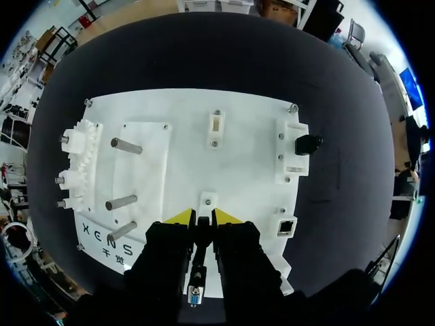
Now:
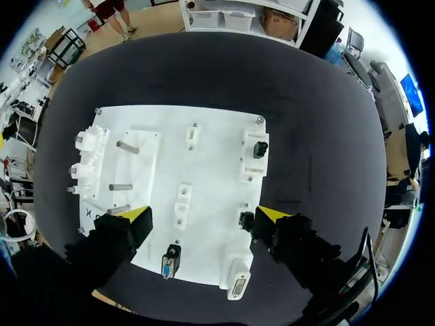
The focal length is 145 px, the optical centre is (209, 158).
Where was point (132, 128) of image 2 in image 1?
[132, 119]
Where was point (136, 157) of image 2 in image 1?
[140, 159]
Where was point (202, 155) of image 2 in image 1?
[228, 153]
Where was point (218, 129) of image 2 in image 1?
[246, 118]
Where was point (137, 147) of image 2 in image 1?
[140, 144]
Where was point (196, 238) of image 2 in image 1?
hidden
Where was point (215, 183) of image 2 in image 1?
[247, 187]
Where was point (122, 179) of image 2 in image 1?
[122, 189]
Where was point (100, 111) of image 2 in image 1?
[90, 103]
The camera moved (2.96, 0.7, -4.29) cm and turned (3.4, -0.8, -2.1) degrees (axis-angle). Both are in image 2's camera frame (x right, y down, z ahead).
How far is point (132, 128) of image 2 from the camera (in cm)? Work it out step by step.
In image 1: (132, 119)
Lens distortion: too large to triangulate
Depth by eye ≈ 19.1 cm
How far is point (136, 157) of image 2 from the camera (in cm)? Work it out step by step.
In image 1: (140, 159)
Lens distortion: too large to triangulate
Depth by eye ≈ 17.7 cm
